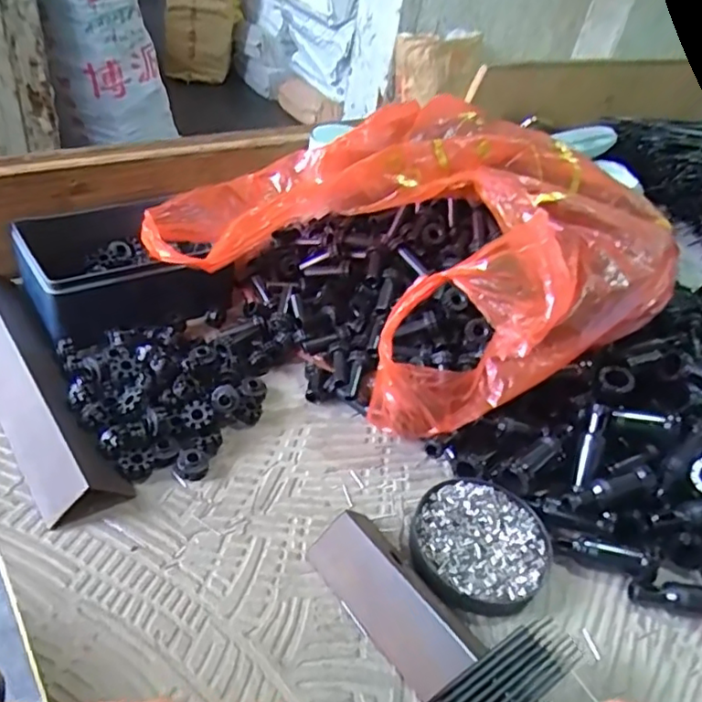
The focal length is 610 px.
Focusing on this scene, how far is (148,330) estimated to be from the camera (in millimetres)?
459

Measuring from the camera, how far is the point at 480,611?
0.345 m

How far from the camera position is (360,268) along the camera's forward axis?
49.5cm

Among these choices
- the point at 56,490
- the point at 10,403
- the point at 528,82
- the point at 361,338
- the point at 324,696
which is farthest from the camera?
the point at 528,82

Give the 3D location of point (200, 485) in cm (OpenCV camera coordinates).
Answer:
(-9.4, 8.5, 38.4)

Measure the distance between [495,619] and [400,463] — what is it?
0.117m

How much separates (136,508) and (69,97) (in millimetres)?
2153

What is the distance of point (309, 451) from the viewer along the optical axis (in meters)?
0.422

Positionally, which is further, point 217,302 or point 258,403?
point 217,302

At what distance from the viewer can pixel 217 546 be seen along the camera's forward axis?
355mm

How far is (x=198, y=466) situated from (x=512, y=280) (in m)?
0.227

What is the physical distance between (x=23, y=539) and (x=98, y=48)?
2.075 meters

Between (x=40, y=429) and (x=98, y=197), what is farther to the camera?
(x=98, y=197)

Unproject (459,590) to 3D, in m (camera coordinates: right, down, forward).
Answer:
(0.061, 0.136, 0.347)

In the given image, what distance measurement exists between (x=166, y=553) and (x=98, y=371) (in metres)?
0.140

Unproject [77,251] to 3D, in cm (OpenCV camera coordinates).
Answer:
(-23.0, -8.3, 51.5)

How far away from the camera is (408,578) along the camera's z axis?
1.118 feet

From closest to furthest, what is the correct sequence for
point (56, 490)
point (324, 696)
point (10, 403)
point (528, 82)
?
point (324, 696) → point (56, 490) → point (10, 403) → point (528, 82)

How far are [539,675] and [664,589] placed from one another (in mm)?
123

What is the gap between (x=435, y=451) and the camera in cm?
40.6

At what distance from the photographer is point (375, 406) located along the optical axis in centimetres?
43.4

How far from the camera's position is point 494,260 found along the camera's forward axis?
1.253ft

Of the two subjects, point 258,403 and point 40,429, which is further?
point 258,403
